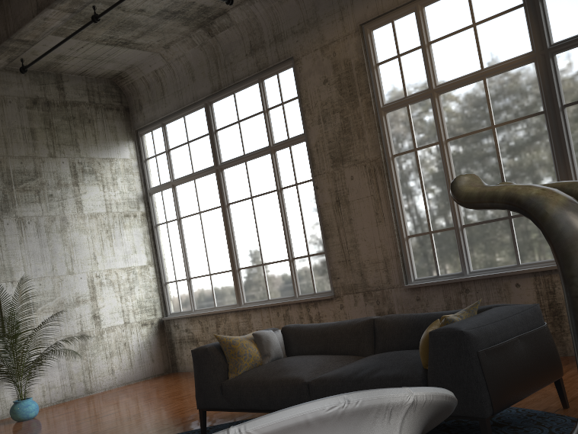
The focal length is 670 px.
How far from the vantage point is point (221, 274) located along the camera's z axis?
35.6ft

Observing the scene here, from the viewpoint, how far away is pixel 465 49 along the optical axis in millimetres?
7970

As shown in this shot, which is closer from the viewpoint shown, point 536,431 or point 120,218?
point 536,431

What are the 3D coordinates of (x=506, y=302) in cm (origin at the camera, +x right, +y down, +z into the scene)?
(245, 96, 769)

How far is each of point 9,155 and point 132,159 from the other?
2.29 meters

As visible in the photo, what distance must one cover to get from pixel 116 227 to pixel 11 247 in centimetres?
192

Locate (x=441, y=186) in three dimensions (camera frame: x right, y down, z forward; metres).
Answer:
(1.83, -0.36, 8.24)

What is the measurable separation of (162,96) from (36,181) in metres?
2.56

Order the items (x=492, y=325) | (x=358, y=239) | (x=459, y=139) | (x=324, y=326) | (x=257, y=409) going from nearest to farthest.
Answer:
(x=492, y=325), (x=257, y=409), (x=324, y=326), (x=459, y=139), (x=358, y=239)

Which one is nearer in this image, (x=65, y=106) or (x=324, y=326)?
(x=324, y=326)

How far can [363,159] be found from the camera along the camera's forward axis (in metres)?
8.87

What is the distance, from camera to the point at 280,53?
9.71 meters

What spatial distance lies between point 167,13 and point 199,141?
2.19 meters

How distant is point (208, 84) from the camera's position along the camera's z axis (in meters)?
10.7

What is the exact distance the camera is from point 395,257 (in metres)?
8.61

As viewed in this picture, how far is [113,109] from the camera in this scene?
11.8 m

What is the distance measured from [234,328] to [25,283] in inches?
128

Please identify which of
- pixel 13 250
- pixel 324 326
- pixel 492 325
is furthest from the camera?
pixel 13 250

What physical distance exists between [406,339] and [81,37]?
691 cm

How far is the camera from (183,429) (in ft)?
21.7

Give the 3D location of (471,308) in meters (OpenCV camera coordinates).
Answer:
(1.35, 0.68, 5.05)

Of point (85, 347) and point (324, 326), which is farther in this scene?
point (85, 347)

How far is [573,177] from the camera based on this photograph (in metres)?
7.22
